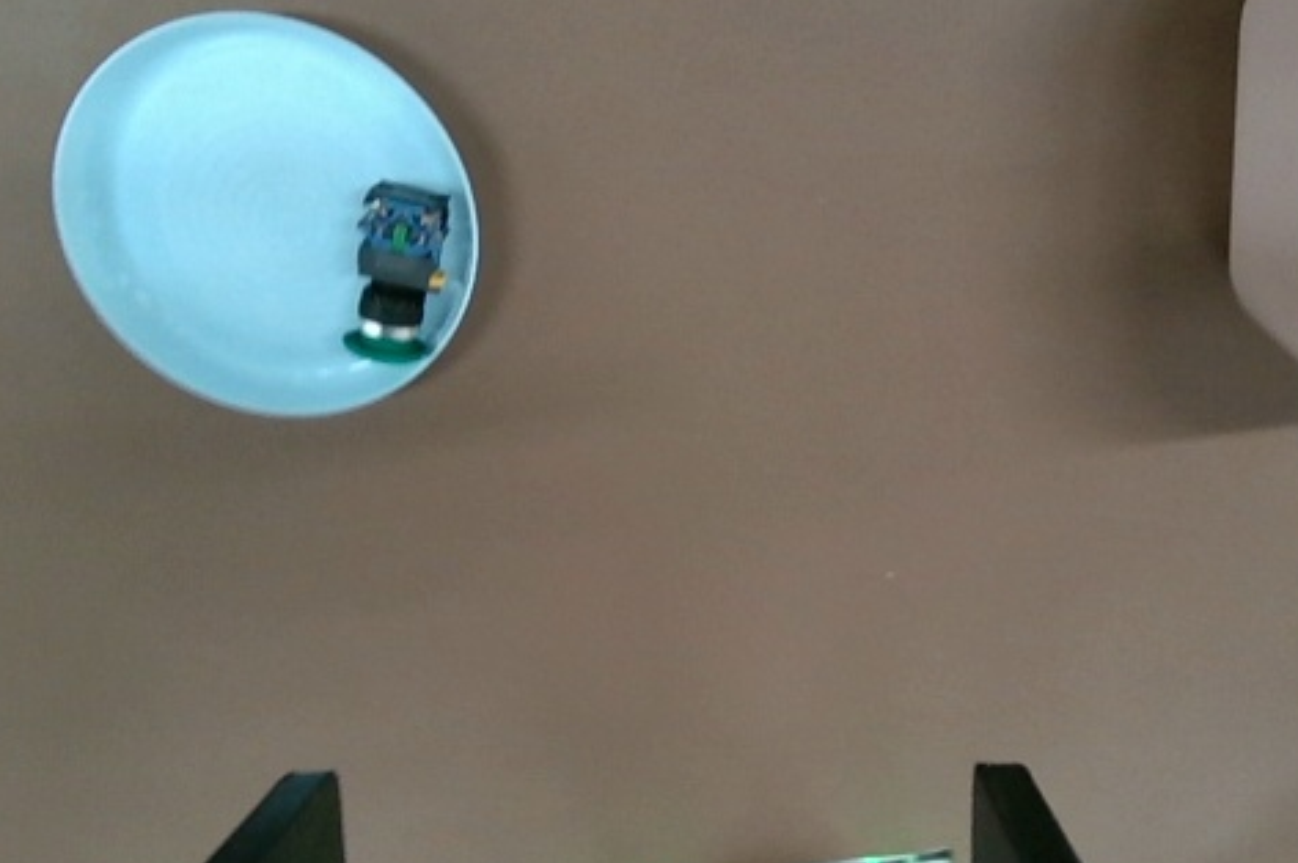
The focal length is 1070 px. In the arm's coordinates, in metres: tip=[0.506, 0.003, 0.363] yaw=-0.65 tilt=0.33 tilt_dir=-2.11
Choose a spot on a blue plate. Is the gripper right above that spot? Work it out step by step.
Blue plate: at (204, 234)
Where the gripper would land: (676, 200)
Gap right in the picture ≈ -0.220 m
Gap up in the picture ≈ -0.008 m
Picture right, in the arm's axes = (cos(yaw), sin(yaw)) = (cos(-0.65), sin(-0.65)) = (0.796, -0.605)
Picture up, in the arm's axes = (-sin(yaw), cos(yaw)) = (0.605, 0.796)
Move = gap right · picture right + gap up · picture up = -0.220 · (0.796, -0.605) + (-0.008) · (0.605, 0.796) = (-0.180, 0.127) m
Goal = tip + move = (0.506, 0.003) + (-0.180, 0.127) = (0.326, 0.130) m
Distance to move = √((-0.180)² + 0.127²) = 0.220 m
Lined up (within 0.02 m)? 0.220 ≥ 0.02, so no
